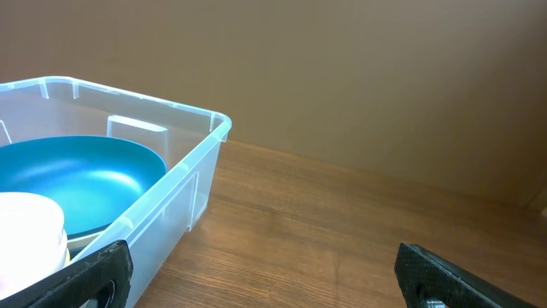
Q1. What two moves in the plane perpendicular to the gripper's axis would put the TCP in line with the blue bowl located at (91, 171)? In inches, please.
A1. 9.6 inches left, then 4.2 inches down

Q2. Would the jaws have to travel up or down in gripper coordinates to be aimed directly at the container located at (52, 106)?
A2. down

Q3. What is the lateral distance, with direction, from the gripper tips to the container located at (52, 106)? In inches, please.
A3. 12.3 inches left

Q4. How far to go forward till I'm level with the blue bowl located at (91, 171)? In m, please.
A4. 0.255 meters

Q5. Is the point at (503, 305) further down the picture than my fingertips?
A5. yes

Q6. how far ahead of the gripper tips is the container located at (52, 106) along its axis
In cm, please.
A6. 30.7 centimeters

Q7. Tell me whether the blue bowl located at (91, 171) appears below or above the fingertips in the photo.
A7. above

